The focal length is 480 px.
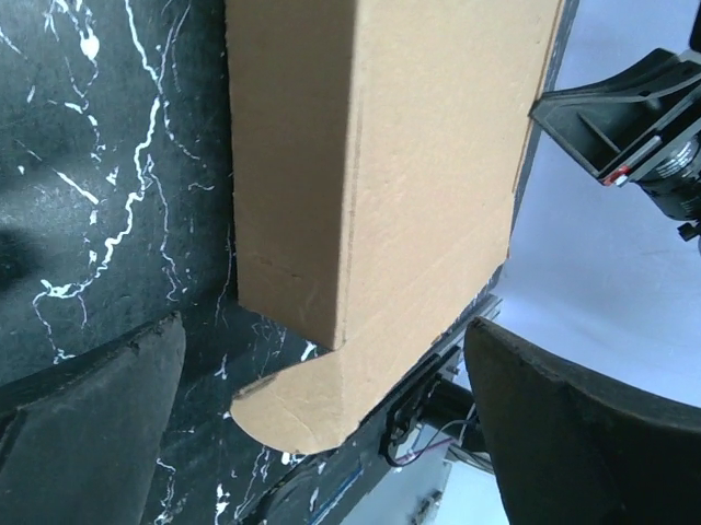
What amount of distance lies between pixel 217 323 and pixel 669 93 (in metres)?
0.356

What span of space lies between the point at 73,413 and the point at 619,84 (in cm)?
42.3

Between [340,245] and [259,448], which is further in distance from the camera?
[259,448]

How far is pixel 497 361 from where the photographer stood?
0.398 ft

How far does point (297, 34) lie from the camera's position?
160 mm

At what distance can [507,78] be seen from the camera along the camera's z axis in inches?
11.37

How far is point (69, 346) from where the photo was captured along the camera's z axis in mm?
168

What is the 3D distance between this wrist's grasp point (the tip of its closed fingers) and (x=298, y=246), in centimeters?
5.7

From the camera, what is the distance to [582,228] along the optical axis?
716 millimetres

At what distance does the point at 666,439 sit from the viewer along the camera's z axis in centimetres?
6.2

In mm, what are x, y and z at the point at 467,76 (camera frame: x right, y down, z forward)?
(57, -91, 234)

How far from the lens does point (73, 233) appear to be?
6.14 inches

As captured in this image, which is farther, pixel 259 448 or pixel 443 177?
pixel 259 448

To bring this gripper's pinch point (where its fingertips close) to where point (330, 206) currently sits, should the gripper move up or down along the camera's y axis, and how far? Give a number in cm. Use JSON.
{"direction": "up", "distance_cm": 4.1}

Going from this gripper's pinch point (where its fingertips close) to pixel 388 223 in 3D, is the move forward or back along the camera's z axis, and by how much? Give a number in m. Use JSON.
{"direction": "forward", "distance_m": 0.062}

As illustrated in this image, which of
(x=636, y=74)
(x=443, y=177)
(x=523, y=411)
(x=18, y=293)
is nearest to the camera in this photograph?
(x=523, y=411)

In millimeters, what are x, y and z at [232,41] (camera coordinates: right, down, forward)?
(-44, -83, 176)

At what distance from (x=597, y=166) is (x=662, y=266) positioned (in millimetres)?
389

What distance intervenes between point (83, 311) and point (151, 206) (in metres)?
0.046

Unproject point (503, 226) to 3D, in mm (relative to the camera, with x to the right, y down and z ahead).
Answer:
(125, -29, 396)

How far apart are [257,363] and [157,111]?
6.15 inches

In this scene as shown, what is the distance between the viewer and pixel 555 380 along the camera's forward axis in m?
0.092

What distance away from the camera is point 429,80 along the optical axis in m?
0.202

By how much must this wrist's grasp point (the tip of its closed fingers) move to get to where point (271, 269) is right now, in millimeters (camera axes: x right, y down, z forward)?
(-27, -16, 64)

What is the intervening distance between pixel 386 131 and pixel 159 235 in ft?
0.323

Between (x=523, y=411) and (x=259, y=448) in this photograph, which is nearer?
(x=523, y=411)

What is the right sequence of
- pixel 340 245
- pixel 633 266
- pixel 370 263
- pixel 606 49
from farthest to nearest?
1. pixel 633 266
2. pixel 606 49
3. pixel 370 263
4. pixel 340 245
